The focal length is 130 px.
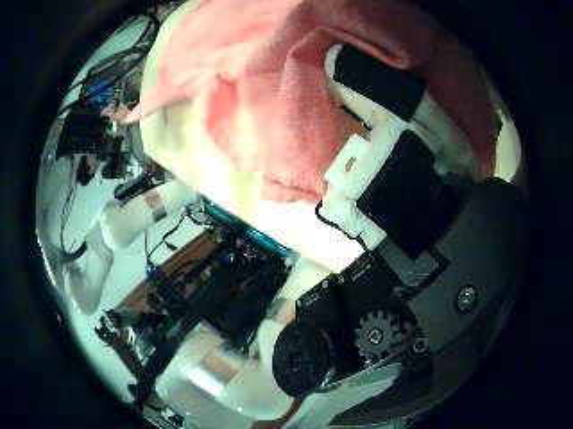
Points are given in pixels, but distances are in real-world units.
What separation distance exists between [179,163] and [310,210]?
1.165ft

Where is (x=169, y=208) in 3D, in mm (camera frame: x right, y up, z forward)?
(-327, 7, 319)

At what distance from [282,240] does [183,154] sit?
0.311 m

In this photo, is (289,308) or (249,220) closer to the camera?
(289,308)

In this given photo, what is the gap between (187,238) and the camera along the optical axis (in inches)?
58.21

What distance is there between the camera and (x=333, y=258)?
212 mm

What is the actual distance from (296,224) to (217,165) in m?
0.180

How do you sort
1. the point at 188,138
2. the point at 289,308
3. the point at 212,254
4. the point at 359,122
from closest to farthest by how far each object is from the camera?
the point at 359,122
the point at 289,308
the point at 188,138
the point at 212,254

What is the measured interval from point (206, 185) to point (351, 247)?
1.020ft

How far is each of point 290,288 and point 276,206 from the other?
143mm

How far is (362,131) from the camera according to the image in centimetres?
11.2

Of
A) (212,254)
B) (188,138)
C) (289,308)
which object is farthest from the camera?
(212,254)

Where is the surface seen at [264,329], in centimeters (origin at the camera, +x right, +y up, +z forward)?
(-2.6, -17.4, 15.4)

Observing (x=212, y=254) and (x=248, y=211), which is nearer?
(x=248, y=211)

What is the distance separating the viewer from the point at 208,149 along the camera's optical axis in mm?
222

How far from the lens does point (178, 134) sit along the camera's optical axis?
0.246 meters

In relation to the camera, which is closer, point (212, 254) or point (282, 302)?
point (282, 302)

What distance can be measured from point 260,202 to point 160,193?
0.319 metres

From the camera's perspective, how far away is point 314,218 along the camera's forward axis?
19.2 centimetres

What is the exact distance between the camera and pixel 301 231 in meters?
0.216

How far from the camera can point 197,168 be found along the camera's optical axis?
0.266 metres

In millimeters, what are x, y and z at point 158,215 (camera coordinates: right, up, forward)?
(-347, -13, 293)

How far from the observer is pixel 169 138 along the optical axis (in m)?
0.271
